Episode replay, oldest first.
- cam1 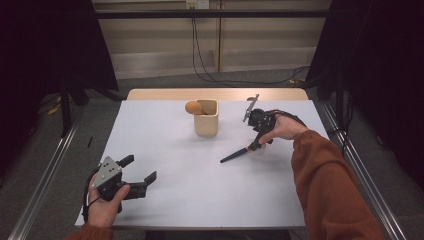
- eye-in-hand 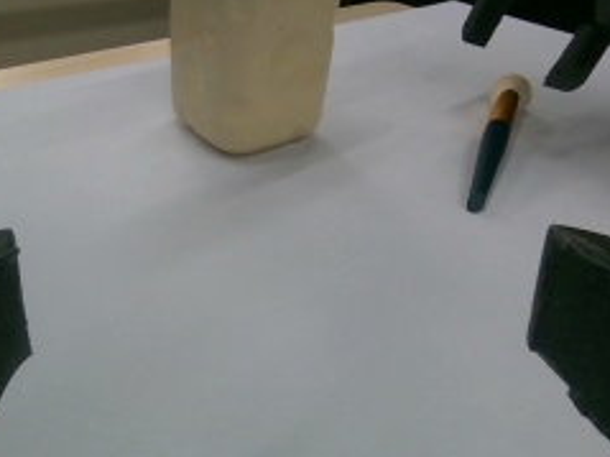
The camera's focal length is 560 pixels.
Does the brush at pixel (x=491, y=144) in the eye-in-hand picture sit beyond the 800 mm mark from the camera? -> nope
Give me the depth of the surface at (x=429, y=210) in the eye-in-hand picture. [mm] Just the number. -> 320
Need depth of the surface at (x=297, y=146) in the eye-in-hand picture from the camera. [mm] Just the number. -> 364
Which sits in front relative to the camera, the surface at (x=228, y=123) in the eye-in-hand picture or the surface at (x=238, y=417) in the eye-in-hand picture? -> surface at (x=238, y=417) in the eye-in-hand picture
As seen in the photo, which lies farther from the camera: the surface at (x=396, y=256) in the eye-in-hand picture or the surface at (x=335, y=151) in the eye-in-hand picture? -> surface at (x=335, y=151) in the eye-in-hand picture
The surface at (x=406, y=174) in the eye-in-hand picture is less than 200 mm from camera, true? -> nope
